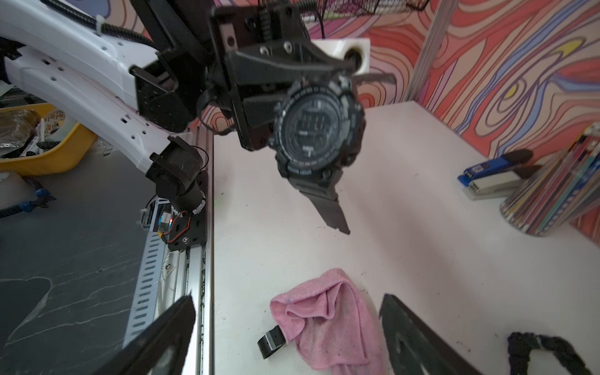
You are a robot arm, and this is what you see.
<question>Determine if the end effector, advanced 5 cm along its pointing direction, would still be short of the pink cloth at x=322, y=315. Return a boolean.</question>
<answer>True</answer>
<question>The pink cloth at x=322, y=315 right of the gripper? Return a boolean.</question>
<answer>True</answer>
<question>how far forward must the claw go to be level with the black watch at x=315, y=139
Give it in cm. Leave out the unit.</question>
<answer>5.0</answer>
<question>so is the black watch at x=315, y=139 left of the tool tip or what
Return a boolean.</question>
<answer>False</answer>
